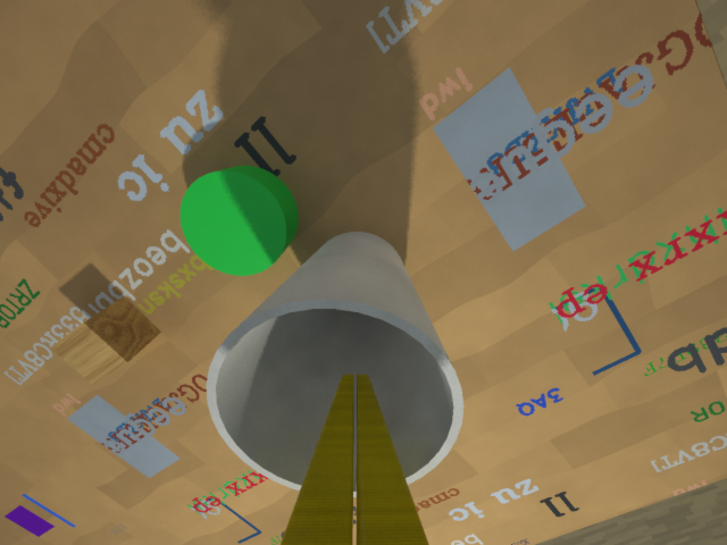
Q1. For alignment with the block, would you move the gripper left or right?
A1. Hmm, left.

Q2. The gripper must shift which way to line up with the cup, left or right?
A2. Going by the photo, left.

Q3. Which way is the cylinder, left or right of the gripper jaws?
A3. Left, that's it.

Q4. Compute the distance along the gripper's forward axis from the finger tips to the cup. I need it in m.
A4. Approx. 0.042m.

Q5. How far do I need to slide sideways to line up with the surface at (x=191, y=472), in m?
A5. It comes to 0.140m to the left.

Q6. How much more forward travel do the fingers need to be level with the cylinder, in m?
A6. About 0.076m, forward only.

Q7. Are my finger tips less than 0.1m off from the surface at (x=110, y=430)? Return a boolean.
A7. false

